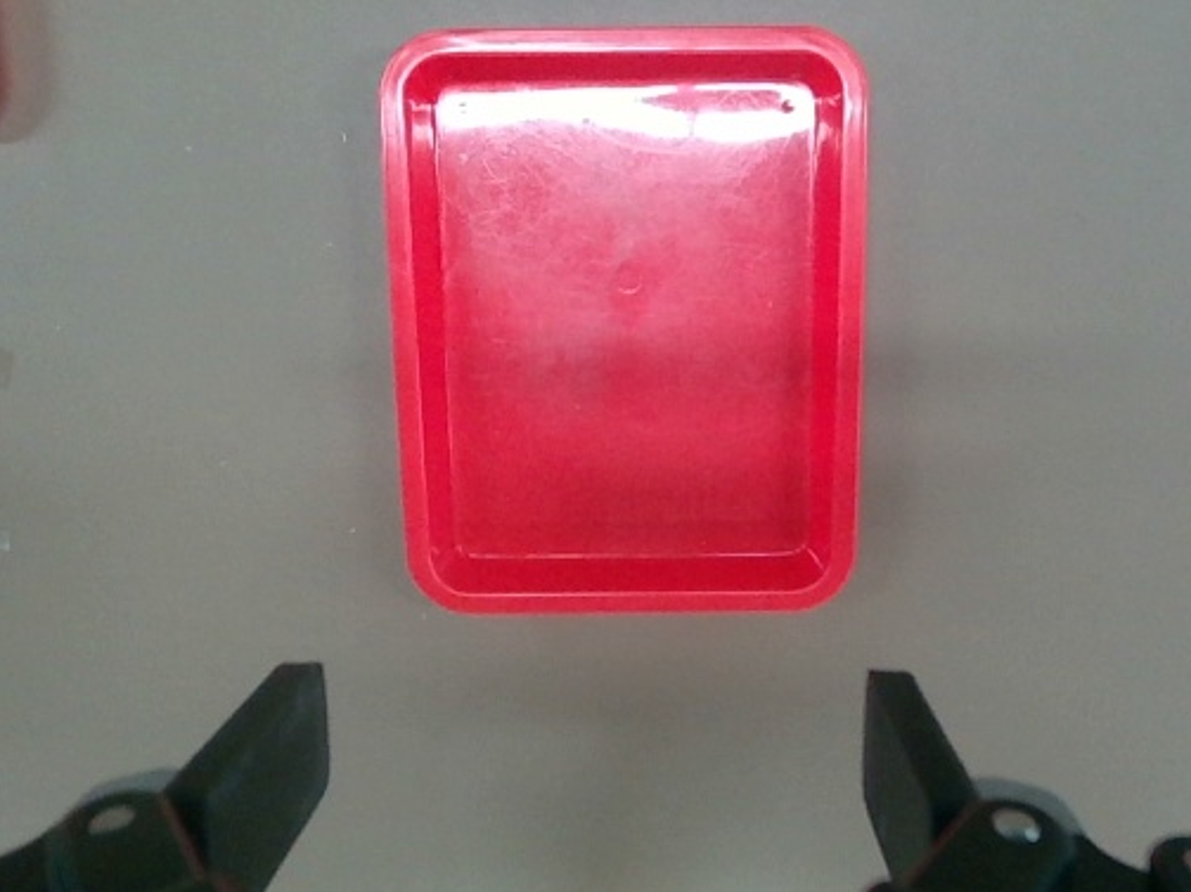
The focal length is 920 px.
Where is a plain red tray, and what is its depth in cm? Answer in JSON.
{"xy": [623, 211], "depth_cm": 53.4}
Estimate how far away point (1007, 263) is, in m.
0.540
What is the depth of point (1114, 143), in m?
0.528
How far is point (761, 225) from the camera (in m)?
0.535
